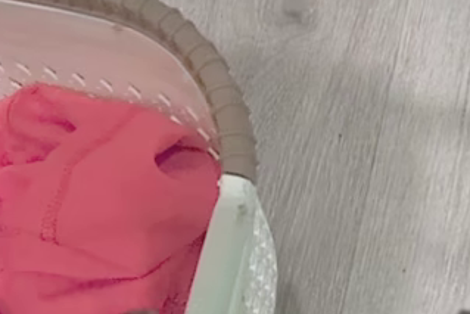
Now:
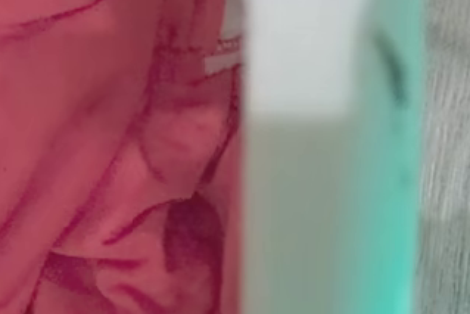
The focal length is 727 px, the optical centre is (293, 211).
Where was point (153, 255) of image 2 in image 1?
out of view
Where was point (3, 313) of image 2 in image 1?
out of view
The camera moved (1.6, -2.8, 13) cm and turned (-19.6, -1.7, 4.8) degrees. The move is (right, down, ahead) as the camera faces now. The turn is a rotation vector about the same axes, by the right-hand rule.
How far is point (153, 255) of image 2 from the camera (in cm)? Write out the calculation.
Same point in image 1: out of view, so can't triangulate
Depth ≈ 20.4 cm
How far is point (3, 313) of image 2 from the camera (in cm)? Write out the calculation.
Same point in image 1: out of view, so can't triangulate
Depth ≈ 20.2 cm
